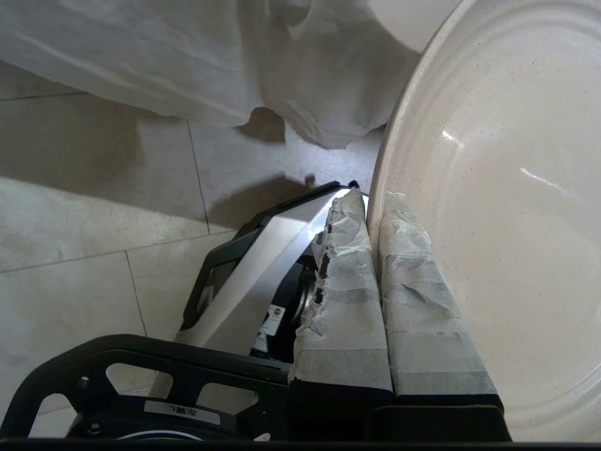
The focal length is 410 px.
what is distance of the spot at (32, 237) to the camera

Depth: 84.7 cm.

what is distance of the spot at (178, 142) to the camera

Depth: 89.8 cm.

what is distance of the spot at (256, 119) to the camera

Depth: 92.9 cm.

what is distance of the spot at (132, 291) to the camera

Depth: 92.3 cm.

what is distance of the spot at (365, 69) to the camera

Depth: 50.2 cm.

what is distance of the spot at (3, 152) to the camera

Depth: 80.9 cm.

